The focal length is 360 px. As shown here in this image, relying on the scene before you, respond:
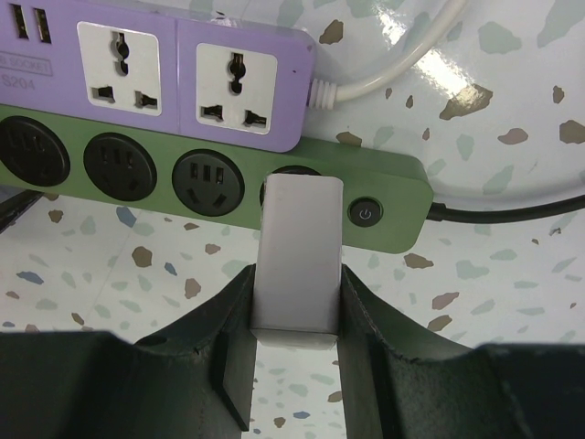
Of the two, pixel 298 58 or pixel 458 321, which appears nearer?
pixel 298 58

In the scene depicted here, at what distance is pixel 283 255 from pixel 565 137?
0.526 ft

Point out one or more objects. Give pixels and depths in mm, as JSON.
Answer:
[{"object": "long green plastic power strip", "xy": [398, 187], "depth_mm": 173}, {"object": "speckled white tabletop", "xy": [511, 302], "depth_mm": 242}, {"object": "purple power strip", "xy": [292, 87], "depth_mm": 150}, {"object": "white rectangular plastic plug", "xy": [298, 243], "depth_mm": 129}]

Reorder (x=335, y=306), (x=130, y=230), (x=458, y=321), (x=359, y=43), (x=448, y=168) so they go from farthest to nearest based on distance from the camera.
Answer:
(x=458, y=321) → (x=130, y=230) → (x=448, y=168) → (x=359, y=43) → (x=335, y=306)

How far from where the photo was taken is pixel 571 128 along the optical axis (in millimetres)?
178

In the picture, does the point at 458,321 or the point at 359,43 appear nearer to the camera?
the point at 359,43

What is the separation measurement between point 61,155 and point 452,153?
0.655 ft

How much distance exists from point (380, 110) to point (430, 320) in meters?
0.157

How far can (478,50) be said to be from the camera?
16.3 centimetres

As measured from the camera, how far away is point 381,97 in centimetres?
17.8

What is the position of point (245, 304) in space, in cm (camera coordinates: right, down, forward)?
(-1.5, 2.1, 9.8)

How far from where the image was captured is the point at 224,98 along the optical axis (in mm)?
155

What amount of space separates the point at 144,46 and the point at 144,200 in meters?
0.077

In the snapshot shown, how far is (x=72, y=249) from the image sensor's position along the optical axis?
24.9 cm

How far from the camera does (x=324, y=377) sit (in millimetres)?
302

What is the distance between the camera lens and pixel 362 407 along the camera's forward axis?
79mm

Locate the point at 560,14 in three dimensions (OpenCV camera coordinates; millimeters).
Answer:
(112, -91, 153)

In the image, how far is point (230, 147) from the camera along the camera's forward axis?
16.9 centimetres
